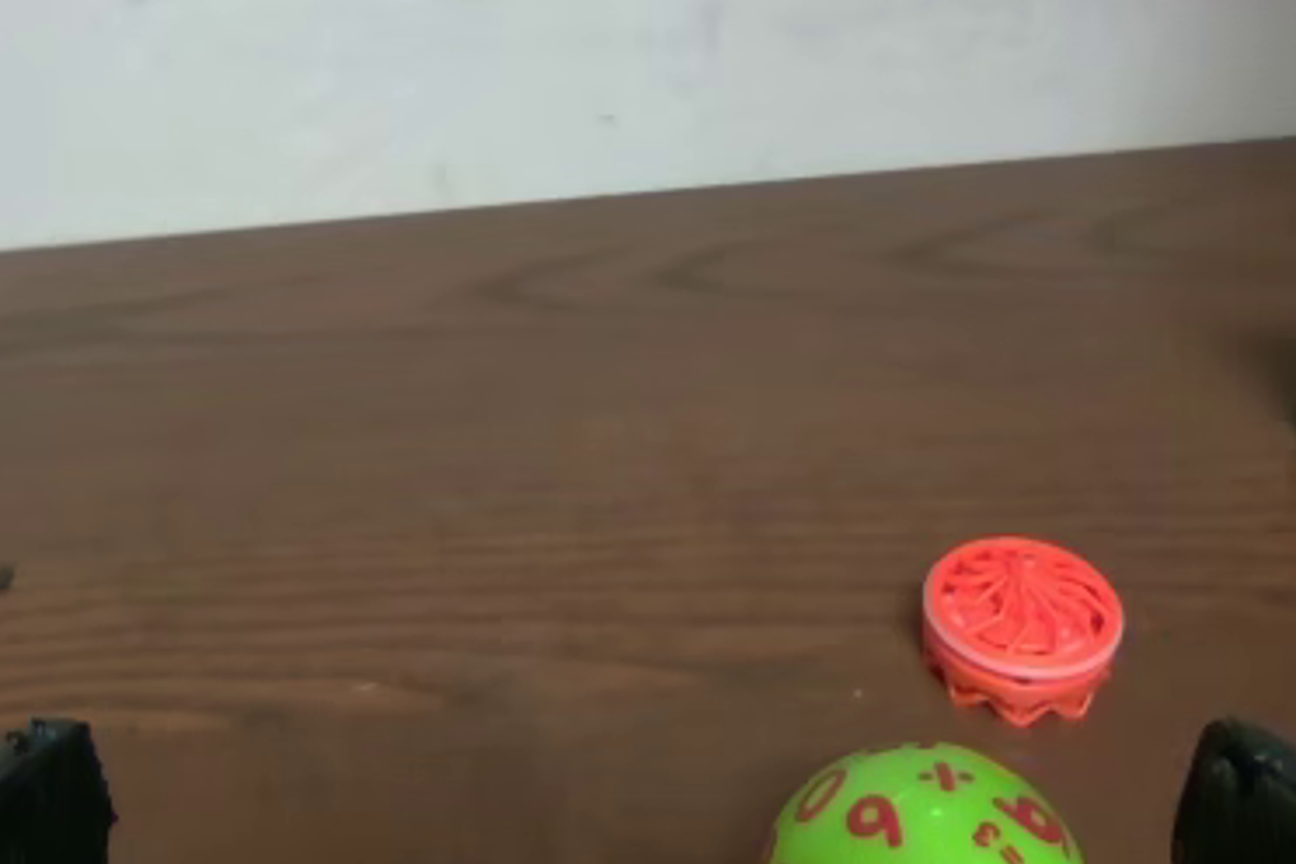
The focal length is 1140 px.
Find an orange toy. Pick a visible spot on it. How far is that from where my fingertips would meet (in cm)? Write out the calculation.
Where the fingertips would meet: pixel (611, 782), depth ≈ 9.5 cm
Orange toy: pixel (1019, 604), depth ≈ 30.6 cm
Forward = object depth − fingertip depth = 30.6 − 9.5 = 21.1 cm
Right of the fingertips ≈ 10.8 cm
Down from the fingertips ≈ 2.6 cm
Total distance = √(forward² + right² + down²) = √(21.1² + 10.8² + 2.6²) = 23.8 cm
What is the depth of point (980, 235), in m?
0.539
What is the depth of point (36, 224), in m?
0.596
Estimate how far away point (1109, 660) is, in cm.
29.3
